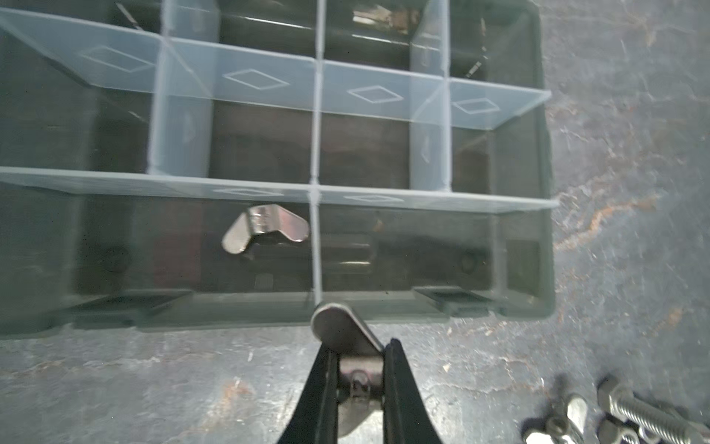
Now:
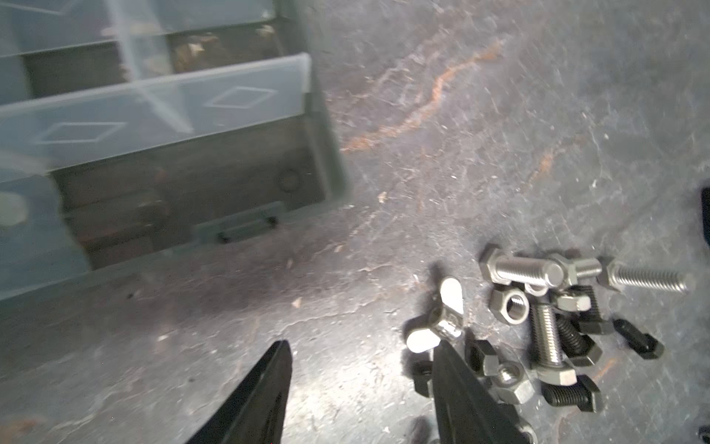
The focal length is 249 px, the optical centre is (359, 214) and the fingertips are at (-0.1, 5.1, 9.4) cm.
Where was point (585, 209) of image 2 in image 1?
[700, 374]
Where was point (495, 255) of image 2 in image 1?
[617, 389]
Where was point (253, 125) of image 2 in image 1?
[456, 211]
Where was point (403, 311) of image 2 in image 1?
[525, 408]
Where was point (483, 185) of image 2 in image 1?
[615, 319]
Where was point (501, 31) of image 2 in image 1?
[659, 186]
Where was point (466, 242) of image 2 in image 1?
[590, 366]
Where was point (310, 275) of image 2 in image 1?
[461, 347]
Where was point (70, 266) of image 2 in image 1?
[312, 281]
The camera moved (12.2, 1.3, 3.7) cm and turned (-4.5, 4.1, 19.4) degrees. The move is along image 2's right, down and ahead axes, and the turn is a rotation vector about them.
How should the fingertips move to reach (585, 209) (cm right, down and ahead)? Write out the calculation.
In image 1: (700, 374)
Lens distortion: small
Corrected for the turn = (700, 374) rotated by (4.5, -4.1, -19.4) degrees = (671, 232)
Disparity in x = 671 - 585 = 86 px
Pixels from centre = 671 - 359 = 312 px
Depth = (focal length * move right - pixels from centre * move ahead) / disparity = (249 * 12.2 - 312 * 3.7) / 86 = (3037.8 - 1154.4) / 86 = 1883.4 / 86 = 21.9 cm
Right of the camera = (x - centre x) * depth / focal length = (585 - 359) * 21.9 / 249 = 19.9 cm
Down from the camera = (y - centre y) * depth / focal length = (209 - 214) * 21.9 / 249 = -0.4 cm
From the fingertips = (right, down, depth) - fingertips = (19.9, -0.4, 21.9) - (-0.1, 5.1, 9.4) = (20.0, -5.5, 12.5) cm
Is that point where the fingertips would close? no
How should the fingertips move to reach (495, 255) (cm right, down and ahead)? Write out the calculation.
In image 1: (617, 389)
Lens distortion: small
Corrected for the turn = (617, 389) rotated by (4.5, -4.1, -19.4) degrees = (609, 270)
Disparity in x = 609 - 495 = 114 px
Pixels from centre = 609 - 359 = 250 px
Depth = (focal length * move right - pixels from centre * move ahead) / disparity = (249 * 12.2 - 250 * 3.7) / 114 = (3037.8 - 925) / 114 = 2112.8 / 114 = 18.5 cm
Right of the camera ≈ 10.1 cm
Down from the camera ≈ 2.9 cm
From the fingertips = (right, down, depth) - fingertips = (10.1, 2.9, 18.5) - (-0.1, 5.1, 9.4) = (10.2, -2.2, 9.1) cm
Is that point where the fingertips would close? no
